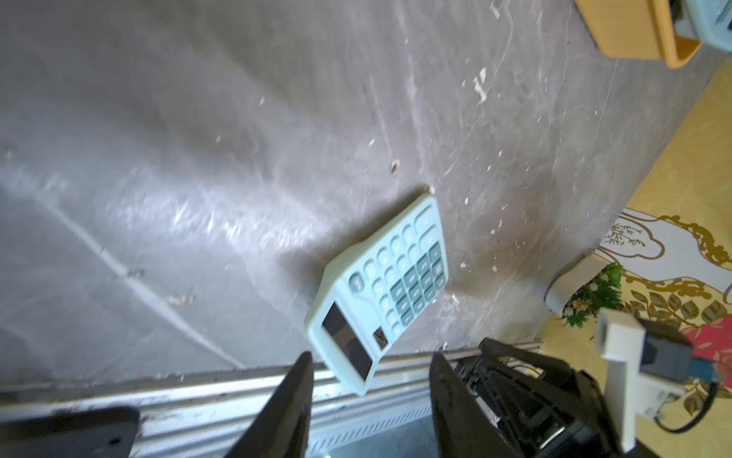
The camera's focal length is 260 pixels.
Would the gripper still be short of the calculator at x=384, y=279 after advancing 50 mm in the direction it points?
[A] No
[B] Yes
[B]
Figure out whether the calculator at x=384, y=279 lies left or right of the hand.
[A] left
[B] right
[B]
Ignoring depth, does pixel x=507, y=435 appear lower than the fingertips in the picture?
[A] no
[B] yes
[B]
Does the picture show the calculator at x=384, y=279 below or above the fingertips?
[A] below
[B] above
[B]
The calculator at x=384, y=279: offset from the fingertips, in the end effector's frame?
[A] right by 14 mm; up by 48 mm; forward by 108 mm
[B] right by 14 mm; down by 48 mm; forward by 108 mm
[B]
